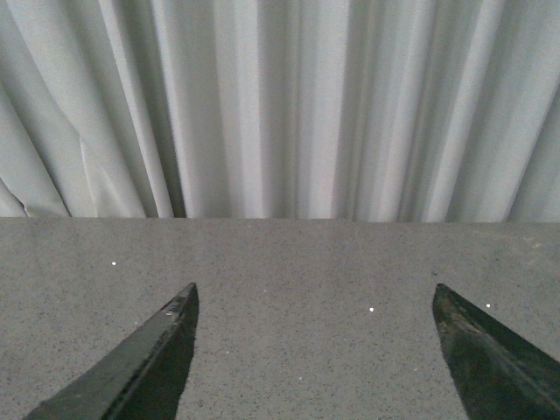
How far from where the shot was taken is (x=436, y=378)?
14.96 inches

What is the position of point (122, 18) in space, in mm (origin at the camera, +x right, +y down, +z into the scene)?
(-231, -286, 504)

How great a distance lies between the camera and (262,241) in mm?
612

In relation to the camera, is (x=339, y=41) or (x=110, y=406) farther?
(x=339, y=41)

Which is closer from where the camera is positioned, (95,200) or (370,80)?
(370,80)

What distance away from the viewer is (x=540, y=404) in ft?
0.213

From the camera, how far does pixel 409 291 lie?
1.631 ft

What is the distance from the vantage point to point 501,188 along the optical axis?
63.0cm

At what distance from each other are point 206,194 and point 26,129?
33.4 centimetres

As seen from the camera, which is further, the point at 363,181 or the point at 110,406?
the point at 363,181

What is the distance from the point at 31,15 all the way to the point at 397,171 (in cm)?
60.9

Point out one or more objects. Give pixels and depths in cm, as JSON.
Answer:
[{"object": "grey curtain", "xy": [281, 104], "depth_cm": 61.0}]

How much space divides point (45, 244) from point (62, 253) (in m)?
0.053

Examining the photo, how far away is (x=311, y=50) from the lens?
0.558 meters

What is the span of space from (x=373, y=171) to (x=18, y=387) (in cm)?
60.5

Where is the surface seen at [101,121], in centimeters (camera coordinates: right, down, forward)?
(-29.9, -15.5, 57.7)

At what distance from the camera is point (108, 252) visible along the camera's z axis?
0.586 m

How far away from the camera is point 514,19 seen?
1.692 feet
